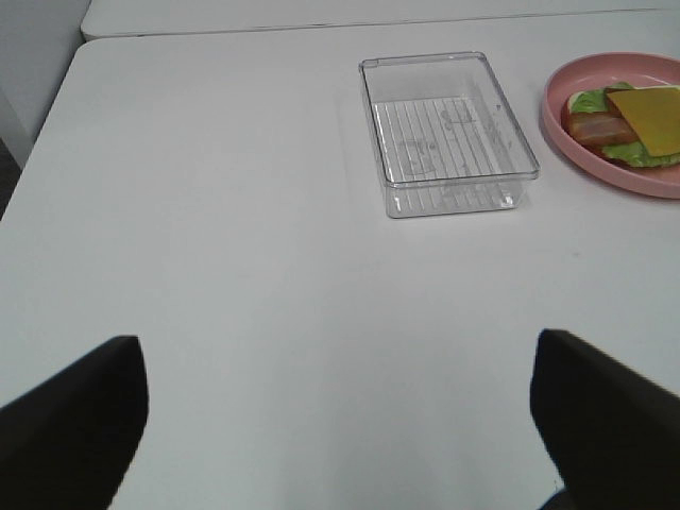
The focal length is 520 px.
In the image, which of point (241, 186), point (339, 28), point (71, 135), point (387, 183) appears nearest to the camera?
point (387, 183)

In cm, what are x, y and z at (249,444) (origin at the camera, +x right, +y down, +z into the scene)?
(-5.9, 14.1, 34.8)

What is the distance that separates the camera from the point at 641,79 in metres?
0.590

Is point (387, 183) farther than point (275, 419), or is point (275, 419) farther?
point (387, 183)

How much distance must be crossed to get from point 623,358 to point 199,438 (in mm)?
306

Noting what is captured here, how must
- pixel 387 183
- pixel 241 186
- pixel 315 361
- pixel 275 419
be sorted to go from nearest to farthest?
1. pixel 275 419
2. pixel 315 361
3. pixel 387 183
4. pixel 241 186

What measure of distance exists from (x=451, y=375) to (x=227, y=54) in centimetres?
47.5

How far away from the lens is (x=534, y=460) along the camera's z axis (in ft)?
1.117

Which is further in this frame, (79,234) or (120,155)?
(120,155)

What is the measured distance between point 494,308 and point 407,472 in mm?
145

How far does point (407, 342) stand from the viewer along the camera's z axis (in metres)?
0.395

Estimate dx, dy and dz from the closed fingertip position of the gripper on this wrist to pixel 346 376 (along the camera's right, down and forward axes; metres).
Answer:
(0.006, 0.073, 0.258)

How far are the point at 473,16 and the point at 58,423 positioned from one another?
0.731 meters

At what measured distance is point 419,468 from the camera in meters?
0.337

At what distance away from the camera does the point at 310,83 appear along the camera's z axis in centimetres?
61.2

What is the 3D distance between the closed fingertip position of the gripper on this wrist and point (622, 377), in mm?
57

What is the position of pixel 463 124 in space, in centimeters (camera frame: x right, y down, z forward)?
(13.4, -11.4, 56.2)

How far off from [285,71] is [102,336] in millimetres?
372

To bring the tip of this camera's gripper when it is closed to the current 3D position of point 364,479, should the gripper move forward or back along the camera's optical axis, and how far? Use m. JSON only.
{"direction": "forward", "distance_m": 0.212}

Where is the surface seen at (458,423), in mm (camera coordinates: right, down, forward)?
(81, 129, 356)

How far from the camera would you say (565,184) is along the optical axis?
502 mm

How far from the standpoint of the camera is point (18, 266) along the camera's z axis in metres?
0.445

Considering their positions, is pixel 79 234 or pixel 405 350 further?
pixel 79 234

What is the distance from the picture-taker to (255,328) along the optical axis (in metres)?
0.404

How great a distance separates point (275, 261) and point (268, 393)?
11.6cm

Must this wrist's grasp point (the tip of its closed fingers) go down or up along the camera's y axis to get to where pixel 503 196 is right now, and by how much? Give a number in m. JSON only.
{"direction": "up", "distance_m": 0.064}

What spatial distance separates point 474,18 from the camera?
0.703 m
